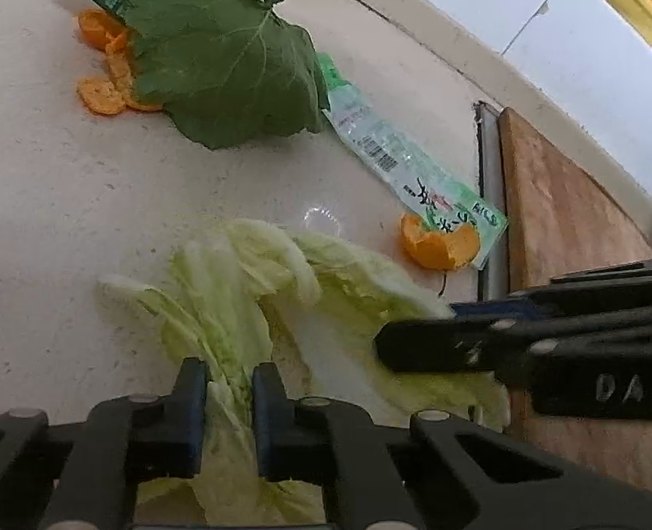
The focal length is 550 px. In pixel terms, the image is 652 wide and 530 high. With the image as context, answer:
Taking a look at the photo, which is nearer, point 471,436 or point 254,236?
point 471,436

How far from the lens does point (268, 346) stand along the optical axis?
0.162 metres

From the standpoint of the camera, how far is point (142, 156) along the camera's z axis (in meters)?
0.221

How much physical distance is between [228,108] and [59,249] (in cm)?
10.8

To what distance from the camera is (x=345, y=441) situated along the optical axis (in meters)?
0.089

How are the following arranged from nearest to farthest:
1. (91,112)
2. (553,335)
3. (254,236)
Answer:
(553,335)
(254,236)
(91,112)

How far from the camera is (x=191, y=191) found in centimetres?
22.5

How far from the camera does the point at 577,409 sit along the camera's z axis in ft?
0.429

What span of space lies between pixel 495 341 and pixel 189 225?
12.5 cm

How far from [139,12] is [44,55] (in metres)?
0.054

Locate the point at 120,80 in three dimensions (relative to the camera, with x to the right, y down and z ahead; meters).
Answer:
(-0.094, -0.087, 0.231)

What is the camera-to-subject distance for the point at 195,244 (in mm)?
167

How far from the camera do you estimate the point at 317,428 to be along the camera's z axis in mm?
101

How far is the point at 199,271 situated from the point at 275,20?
16.4cm

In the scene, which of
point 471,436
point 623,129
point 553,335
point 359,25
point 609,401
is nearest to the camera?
point 471,436

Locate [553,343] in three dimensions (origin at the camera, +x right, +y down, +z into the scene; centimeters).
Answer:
(6.4, 2.2, 14.1)

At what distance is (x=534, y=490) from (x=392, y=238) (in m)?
0.219

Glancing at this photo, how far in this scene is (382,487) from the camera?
0.243 feet

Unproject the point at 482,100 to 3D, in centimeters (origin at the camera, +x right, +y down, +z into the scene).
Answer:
(16.0, -15.9, 50.9)

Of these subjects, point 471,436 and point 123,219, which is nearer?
point 471,436

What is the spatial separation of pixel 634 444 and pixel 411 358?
0.187 meters

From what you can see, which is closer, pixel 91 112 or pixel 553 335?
pixel 553 335

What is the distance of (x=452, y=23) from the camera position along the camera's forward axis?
1.683ft
